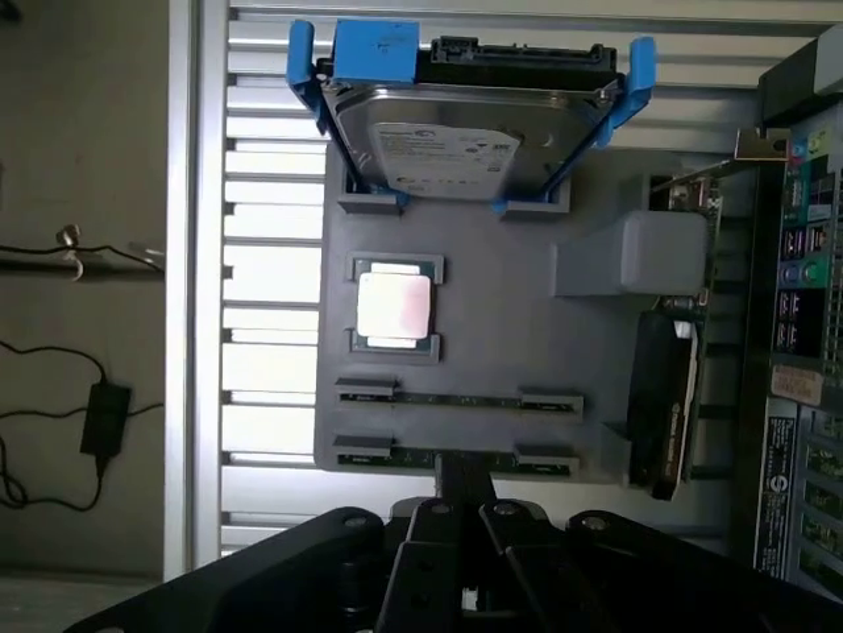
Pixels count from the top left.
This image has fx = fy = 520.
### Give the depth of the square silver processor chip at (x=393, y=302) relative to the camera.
Roughly 30.5 cm from the viewpoint.

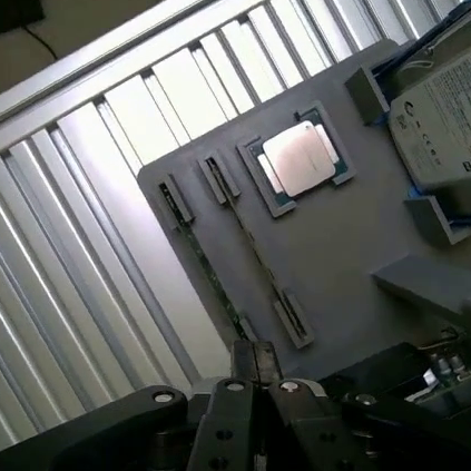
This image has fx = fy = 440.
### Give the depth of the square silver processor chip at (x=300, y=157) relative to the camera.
Roughly 29.5 cm from the viewpoint.

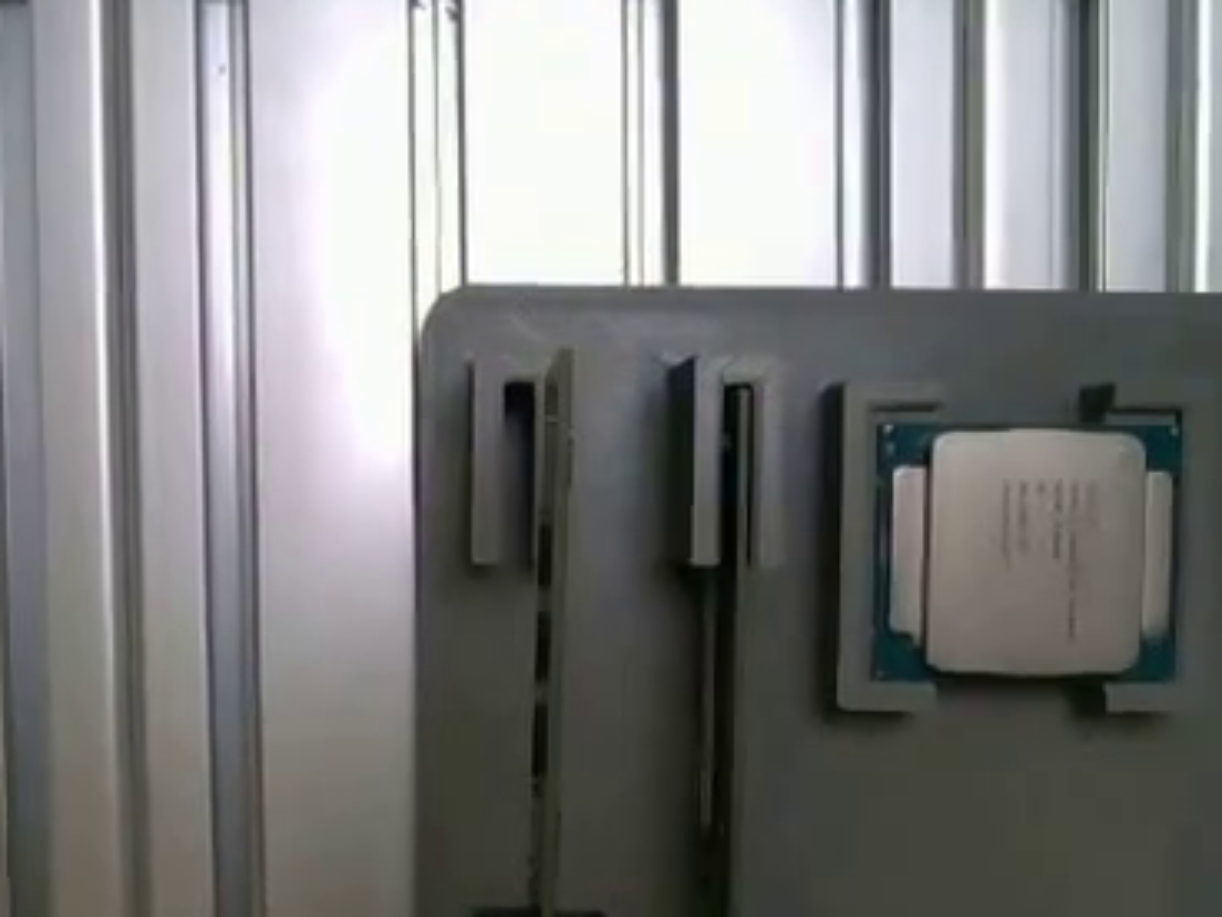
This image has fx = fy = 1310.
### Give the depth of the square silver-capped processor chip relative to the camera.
Roughly 22.3 cm from the viewpoint.

